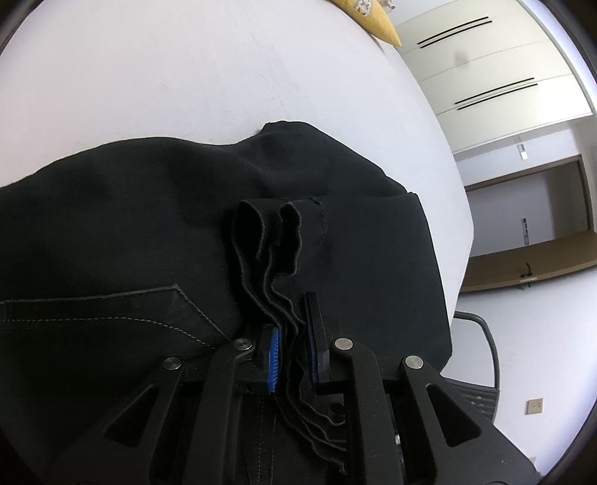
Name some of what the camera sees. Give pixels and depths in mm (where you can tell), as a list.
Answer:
- white bed (187, 74): 129 mm
- wardrobe (484, 74)
- black pants (130, 224): 81 mm

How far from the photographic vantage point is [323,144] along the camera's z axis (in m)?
0.162

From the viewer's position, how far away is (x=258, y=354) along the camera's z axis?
74mm

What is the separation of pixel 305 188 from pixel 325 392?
0.374 feet

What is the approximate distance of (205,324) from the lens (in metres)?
0.091

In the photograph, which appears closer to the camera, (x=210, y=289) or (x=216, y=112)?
(x=210, y=289)

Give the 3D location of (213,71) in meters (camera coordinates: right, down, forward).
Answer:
(-0.070, -0.147, 0.145)

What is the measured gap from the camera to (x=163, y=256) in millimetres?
87

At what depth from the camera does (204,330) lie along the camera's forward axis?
0.090 meters

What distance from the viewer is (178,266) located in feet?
0.296

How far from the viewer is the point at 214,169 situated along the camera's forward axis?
0.106 metres

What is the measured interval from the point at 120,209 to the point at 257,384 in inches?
3.52

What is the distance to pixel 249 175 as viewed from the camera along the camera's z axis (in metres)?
0.116

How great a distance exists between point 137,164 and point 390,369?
0.443ft

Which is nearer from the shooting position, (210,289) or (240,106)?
(210,289)

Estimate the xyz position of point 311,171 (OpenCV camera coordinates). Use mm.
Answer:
(11, -48, 146)

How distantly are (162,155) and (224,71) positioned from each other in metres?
0.123

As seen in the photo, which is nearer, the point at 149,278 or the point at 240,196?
the point at 149,278
